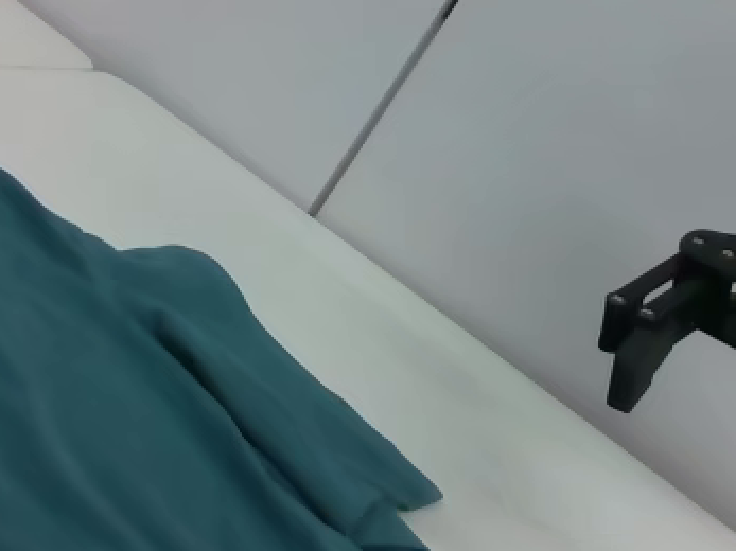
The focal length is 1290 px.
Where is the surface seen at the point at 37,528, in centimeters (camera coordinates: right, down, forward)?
(-10.1, 7.7, 38.8)

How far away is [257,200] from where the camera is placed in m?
0.833

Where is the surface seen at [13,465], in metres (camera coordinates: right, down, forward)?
(-0.114, 0.061, 0.410)

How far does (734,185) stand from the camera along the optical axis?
805mm

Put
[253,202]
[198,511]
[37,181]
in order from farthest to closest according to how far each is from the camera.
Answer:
[253,202] > [37,181] > [198,511]

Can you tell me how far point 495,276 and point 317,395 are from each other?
11.24 inches

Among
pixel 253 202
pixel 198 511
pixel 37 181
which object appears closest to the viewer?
pixel 198 511

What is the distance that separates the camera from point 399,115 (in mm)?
854

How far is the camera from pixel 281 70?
87.1 cm

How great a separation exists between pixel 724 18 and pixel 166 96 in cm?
36.7

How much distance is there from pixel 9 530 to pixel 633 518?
17.39 inches

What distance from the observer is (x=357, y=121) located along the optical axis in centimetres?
86.2

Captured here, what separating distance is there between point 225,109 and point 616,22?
0.264 metres

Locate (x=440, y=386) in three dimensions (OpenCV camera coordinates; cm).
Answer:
(4.1, 6.3, 73.2)

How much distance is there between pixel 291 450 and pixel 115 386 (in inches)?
3.07

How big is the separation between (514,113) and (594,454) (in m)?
0.220

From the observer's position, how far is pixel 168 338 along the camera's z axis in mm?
547

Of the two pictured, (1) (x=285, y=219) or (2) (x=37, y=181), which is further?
(1) (x=285, y=219)

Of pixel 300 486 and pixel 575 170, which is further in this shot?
pixel 575 170

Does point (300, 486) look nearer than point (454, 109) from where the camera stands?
Yes

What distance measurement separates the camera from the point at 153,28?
2.924ft

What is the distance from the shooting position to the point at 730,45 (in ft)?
2.602

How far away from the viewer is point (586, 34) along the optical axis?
0.814m
